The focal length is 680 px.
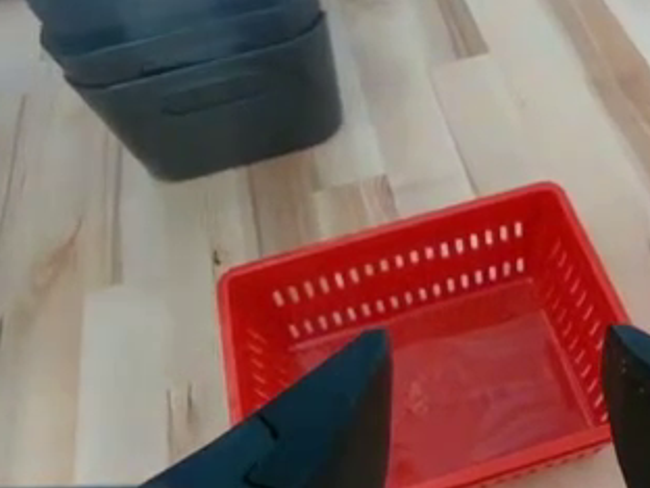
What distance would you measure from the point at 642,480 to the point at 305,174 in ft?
1.103

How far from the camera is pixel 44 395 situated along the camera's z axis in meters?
0.360

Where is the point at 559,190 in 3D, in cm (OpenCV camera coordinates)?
(10.2, -2.3, 28.3)

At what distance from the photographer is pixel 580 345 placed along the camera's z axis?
28.7cm

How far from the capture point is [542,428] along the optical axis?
0.937 ft

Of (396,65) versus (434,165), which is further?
(396,65)

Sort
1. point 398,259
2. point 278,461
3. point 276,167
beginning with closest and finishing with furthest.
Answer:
point 278,461, point 398,259, point 276,167

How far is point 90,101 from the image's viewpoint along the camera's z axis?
372mm

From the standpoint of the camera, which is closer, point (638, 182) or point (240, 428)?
point (240, 428)

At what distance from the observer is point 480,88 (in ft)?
1.372

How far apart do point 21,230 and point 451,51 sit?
0.946 ft

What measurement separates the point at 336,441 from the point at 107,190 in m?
0.391

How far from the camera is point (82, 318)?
382 millimetres

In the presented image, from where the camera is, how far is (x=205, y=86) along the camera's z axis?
1.204 ft

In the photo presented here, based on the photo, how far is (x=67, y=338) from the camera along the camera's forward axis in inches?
14.85

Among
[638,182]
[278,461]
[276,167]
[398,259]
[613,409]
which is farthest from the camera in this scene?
[276,167]

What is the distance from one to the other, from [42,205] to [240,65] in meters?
0.165

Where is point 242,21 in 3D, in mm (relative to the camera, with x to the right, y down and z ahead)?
(-39, -108, 339)

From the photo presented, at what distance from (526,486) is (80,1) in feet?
0.952

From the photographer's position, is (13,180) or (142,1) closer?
(142,1)

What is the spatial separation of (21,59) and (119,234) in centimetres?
20.8

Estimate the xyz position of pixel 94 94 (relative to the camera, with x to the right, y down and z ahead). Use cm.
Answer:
(-11.4, -7.6, 36.4)

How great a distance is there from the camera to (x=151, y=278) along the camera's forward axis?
0.388m
